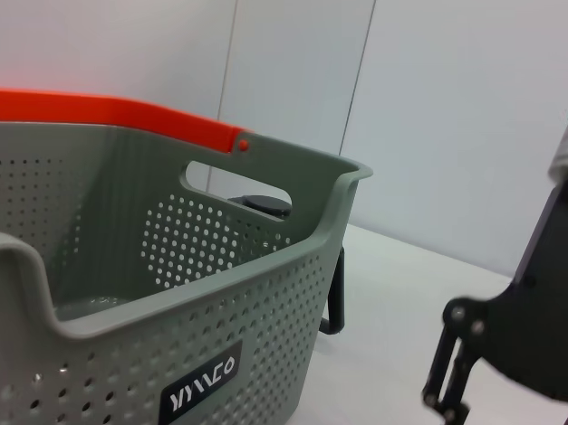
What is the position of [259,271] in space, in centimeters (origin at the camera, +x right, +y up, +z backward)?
(-1.1, -2.8, -25.6)

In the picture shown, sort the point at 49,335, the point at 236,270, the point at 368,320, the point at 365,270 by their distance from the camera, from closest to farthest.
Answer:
the point at 49,335 < the point at 236,270 < the point at 368,320 < the point at 365,270

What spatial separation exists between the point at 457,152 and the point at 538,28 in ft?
0.682

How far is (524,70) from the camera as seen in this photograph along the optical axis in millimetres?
822

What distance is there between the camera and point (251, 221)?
0.454m

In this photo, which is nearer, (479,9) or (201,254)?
(201,254)

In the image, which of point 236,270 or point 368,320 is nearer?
point 236,270

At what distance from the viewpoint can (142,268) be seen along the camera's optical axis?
50.8cm

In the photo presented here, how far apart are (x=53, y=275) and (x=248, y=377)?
10.01 inches

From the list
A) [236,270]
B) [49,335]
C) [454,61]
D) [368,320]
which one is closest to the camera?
[49,335]

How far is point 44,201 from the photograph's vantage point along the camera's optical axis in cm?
44.9

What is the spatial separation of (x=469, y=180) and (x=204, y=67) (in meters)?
0.491

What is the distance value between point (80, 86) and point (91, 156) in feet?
0.193

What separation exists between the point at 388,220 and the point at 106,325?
812 mm

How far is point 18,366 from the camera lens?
6.62 inches

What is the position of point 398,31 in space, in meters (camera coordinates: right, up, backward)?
(0.183, 0.292, -0.896)

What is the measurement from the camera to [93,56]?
46.6 centimetres

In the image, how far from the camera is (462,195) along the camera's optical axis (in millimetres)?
893

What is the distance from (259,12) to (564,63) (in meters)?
0.453

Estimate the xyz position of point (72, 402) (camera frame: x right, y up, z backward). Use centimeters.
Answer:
(-7.4, -6.6, -19.2)

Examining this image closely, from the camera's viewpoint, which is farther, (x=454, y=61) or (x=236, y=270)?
(x=454, y=61)

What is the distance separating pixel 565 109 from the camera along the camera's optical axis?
2.643 ft

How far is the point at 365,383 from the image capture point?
0.478 metres
